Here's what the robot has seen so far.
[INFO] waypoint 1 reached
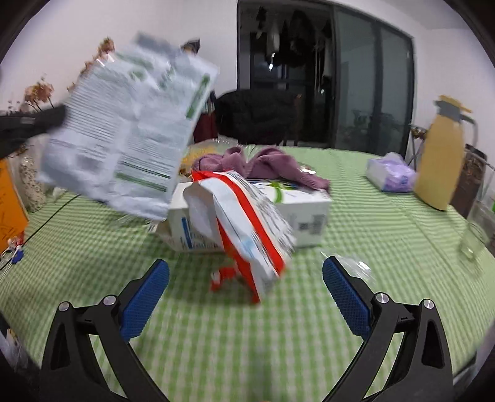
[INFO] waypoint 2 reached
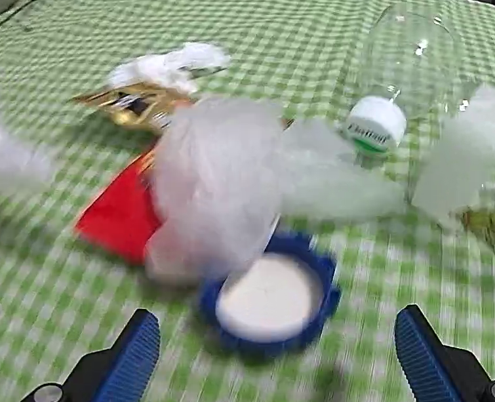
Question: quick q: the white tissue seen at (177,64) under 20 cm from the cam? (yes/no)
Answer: No

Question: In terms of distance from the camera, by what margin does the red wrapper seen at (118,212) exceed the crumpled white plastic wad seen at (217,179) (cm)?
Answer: The red wrapper seen at (118,212) sits 2.4 cm further back.

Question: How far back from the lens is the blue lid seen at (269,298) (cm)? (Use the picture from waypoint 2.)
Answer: Estimated at 14.7 cm.

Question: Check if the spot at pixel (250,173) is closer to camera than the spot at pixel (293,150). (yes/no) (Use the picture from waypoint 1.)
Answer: Yes

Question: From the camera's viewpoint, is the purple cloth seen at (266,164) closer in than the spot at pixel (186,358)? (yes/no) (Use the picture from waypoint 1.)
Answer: No

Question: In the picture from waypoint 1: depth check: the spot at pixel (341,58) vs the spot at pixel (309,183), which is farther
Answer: The spot at pixel (341,58), I'd say.

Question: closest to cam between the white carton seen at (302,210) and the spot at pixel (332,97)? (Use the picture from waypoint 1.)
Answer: The white carton seen at (302,210) is closest.

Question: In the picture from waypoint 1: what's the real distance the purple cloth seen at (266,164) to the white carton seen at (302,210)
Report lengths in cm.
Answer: Estimated: 8.0 cm.

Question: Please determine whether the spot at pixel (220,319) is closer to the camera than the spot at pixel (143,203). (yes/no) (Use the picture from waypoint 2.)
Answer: Yes

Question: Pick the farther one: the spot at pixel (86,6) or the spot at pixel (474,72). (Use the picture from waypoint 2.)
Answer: The spot at pixel (86,6) is the farther one.

